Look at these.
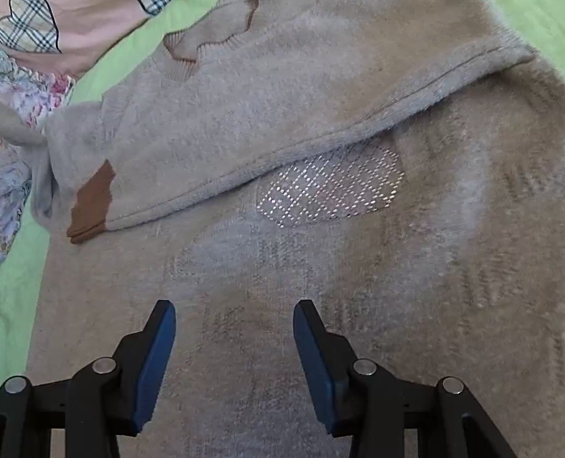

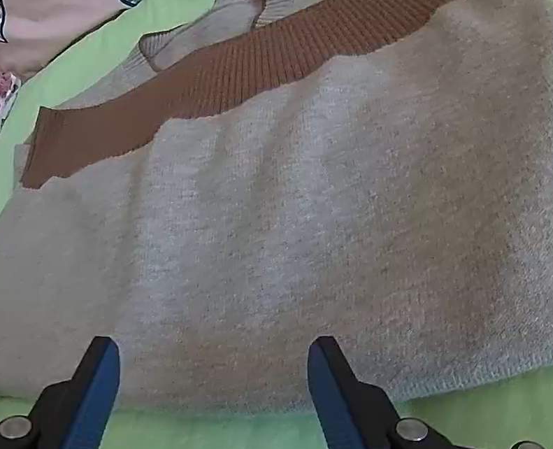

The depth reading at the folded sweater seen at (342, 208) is 178 mm.
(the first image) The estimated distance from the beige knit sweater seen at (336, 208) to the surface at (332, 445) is 110 mm.
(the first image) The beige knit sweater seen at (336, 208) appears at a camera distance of 156 mm.
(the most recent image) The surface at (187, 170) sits 228 mm from the camera.
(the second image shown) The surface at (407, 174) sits 171 mm from the camera.
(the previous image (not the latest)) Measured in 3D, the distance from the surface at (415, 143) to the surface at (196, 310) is 148 mm.
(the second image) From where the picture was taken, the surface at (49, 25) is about 513 mm away.
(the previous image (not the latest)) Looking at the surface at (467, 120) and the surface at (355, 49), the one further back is the surface at (355, 49).
